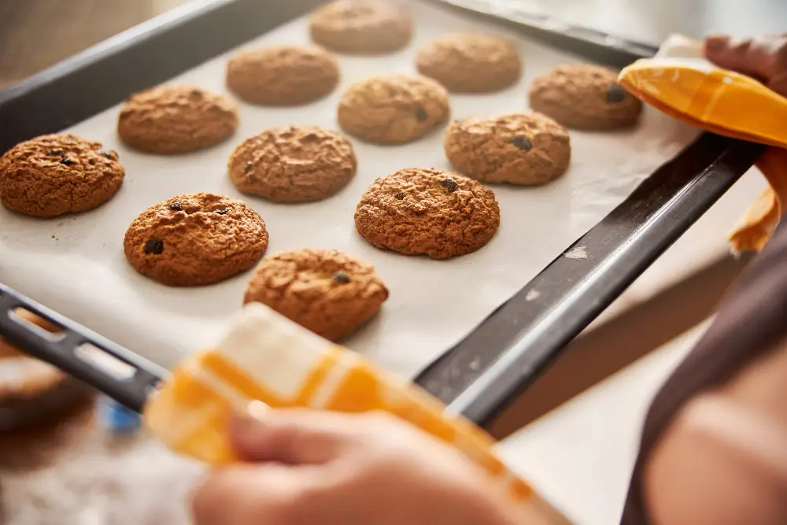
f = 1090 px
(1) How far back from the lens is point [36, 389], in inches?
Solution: 20
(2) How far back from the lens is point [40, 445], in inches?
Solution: 20
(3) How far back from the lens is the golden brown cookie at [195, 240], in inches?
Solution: 19
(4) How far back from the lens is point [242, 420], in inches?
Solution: 13
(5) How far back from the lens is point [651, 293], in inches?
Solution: 25
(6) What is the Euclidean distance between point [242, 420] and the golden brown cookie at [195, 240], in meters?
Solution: 0.17
